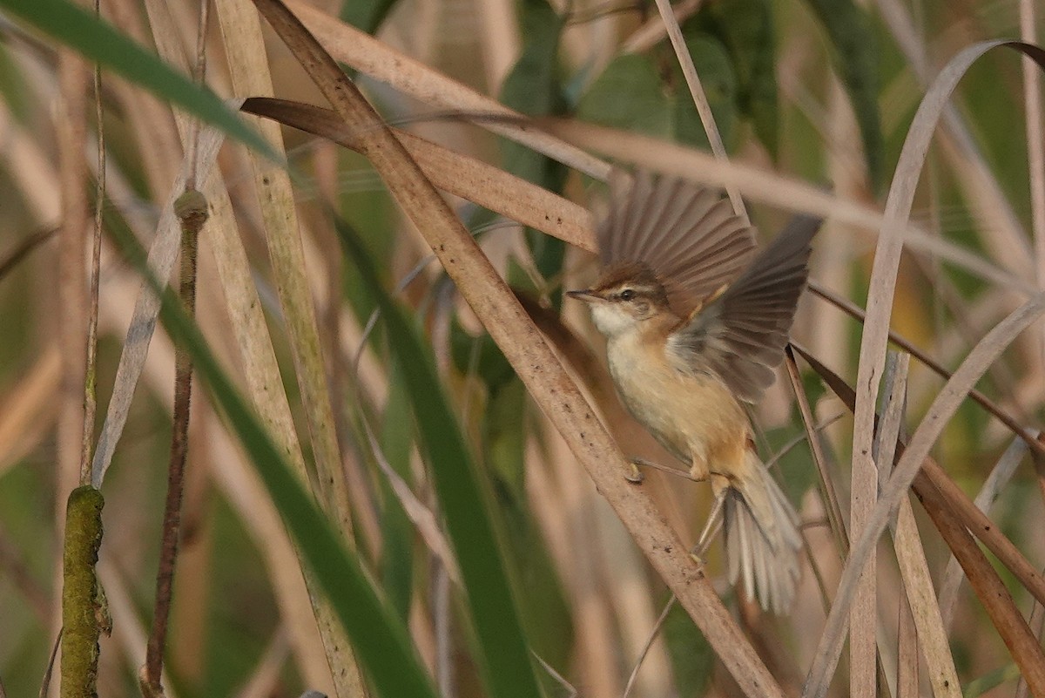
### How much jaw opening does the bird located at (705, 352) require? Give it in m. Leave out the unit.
0.066

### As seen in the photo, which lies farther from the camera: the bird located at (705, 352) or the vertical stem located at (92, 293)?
bird

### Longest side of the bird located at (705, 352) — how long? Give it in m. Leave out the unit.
0.161

